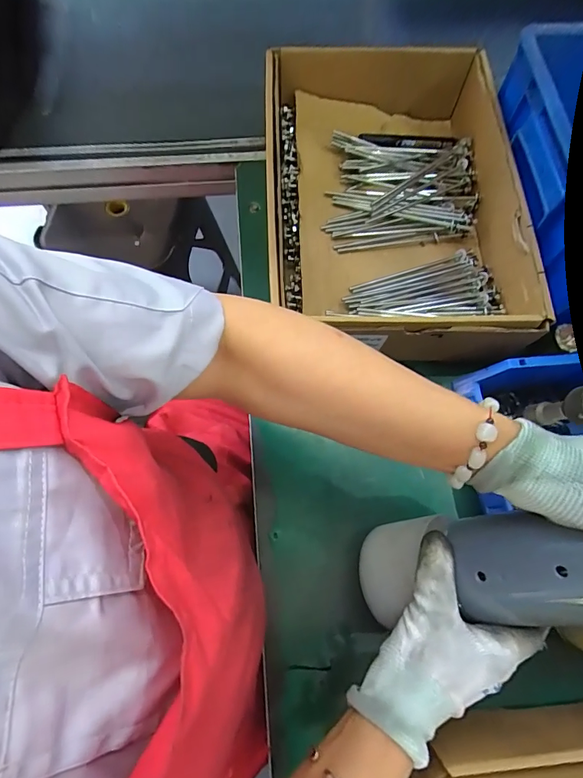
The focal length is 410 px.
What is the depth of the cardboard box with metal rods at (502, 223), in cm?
47.6
